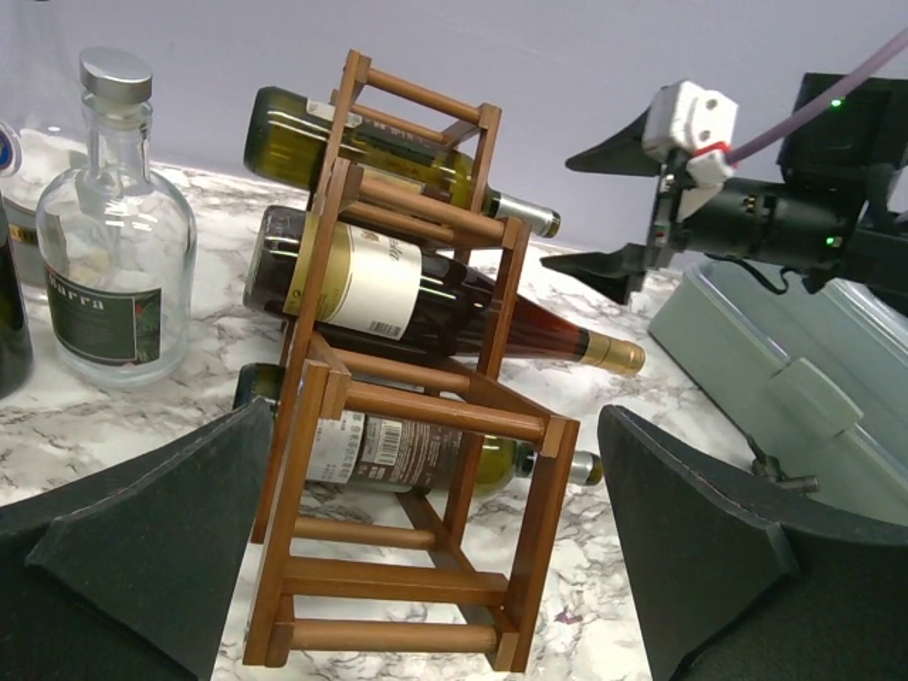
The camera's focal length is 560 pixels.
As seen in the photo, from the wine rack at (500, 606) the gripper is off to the left.
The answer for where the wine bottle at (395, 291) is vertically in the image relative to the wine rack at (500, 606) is up.
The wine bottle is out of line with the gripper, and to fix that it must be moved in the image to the right.
